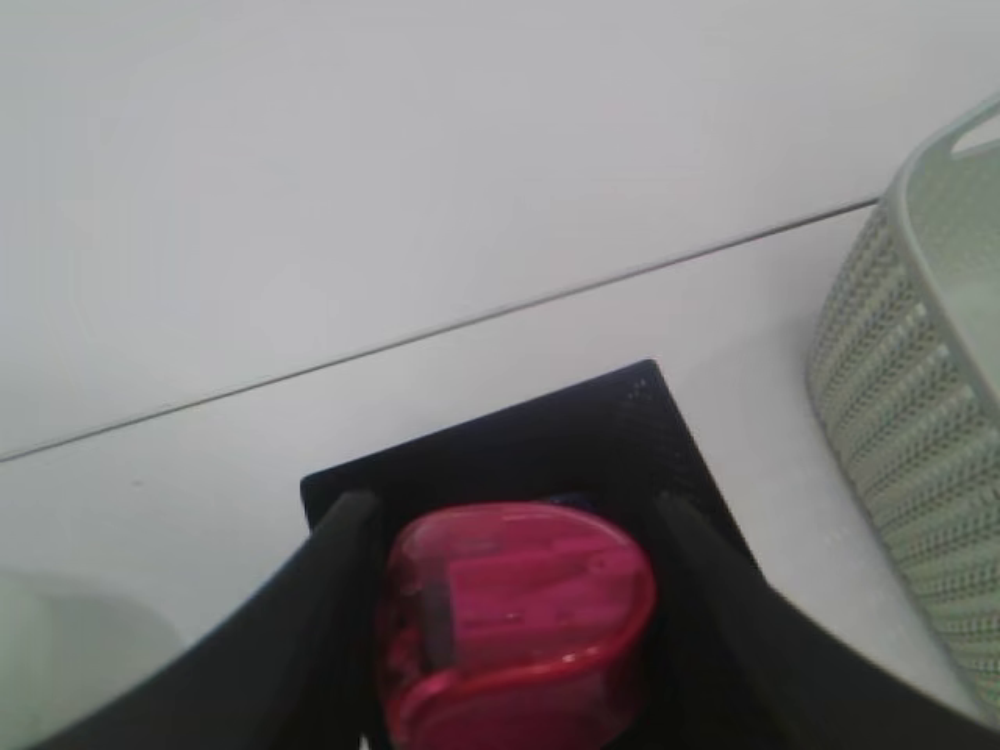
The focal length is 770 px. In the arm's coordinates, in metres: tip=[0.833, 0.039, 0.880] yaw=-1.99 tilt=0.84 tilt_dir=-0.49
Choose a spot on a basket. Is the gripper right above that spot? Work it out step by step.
Basket: at (903, 358)
Spot straight below the gripper: (516, 552)
Error right in the picture ≈ 0.104 m
Error up in the picture ≈ 0.063 m
Picture right, in the arm's axes = (cos(yaw), sin(yaw)) = (cos(-1.99), sin(-1.99)) = (-0.407, -0.913)
Picture up, in the arm's axes = (-sin(yaw), cos(yaw)) = (0.913, -0.407)
Move = error right × picture right + error up × picture up = 0.104 × (-0.407, -0.913) + 0.063 × (0.913, -0.407) = (0.015, -0.121) m
Goal = tip + move = (0.833, 0.039) + (0.015, -0.121) = (0.848, -0.082) m
Length of the move = √(0.015² + (-0.121)²) = 0.122 m
Lined up (within 0.02 m)? 0.122 ≥ 0.02, so no
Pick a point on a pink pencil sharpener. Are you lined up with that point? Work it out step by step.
Pink pencil sharpener: at (516, 610)
Spot straight below the gripper: (516, 552)
Error right in the picture ≈ -0.002 m
Error up in the picture ≈ -0.012 m
Picture right, in the arm's axes = (cos(yaw), sin(yaw)) = (cos(-1.99), sin(-1.99)) = (-0.407, -0.913)
Picture up, in the arm's axes = (-sin(yaw), cos(yaw)) = (0.913, -0.407)
Move = error right × picture right + error up × picture up = -0.002 × (-0.407, -0.913) + (-0.012) × (0.913, -0.407) = (-0.010, 0.007) m
Goal = tip + move = (0.833, 0.039) + (-0.010, 0.007) = (0.823, 0.046) m
Length of the move = √((-0.010)² + 0.007²) = 0.012 m
Lined up (within 0.02 m)? 0.012 < 0.02, so yes
